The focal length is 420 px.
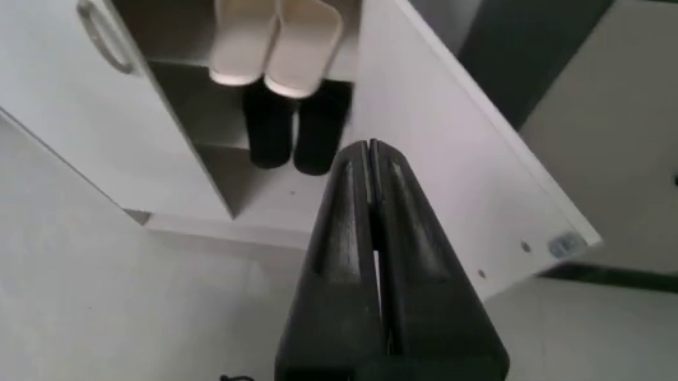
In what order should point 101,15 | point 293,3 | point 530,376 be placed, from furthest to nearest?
1. point 530,376
2. point 293,3
3. point 101,15

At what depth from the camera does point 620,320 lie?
1104 mm

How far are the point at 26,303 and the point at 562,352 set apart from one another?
140.8cm

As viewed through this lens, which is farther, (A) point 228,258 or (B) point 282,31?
(A) point 228,258

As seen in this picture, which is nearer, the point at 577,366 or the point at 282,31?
the point at 282,31

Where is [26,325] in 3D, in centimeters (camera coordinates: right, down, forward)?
(-81.7, 35.3, 108.7)

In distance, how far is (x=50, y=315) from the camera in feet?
3.60

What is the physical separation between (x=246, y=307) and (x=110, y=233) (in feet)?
1.48

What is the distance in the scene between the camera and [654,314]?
43.66 inches

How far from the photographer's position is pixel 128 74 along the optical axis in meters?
0.50

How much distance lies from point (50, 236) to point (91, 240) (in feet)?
0.39

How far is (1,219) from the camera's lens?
1.19 m

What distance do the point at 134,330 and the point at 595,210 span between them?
108.5 cm

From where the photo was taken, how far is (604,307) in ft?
3.67

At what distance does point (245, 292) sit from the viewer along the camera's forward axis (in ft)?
3.67

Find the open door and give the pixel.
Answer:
[469,167]

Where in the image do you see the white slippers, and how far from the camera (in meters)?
(274, 36), 0.595 meters

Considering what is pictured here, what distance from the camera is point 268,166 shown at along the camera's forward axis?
827 millimetres

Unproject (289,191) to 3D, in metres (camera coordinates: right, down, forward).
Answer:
(-0.126, 0.002, 1.062)
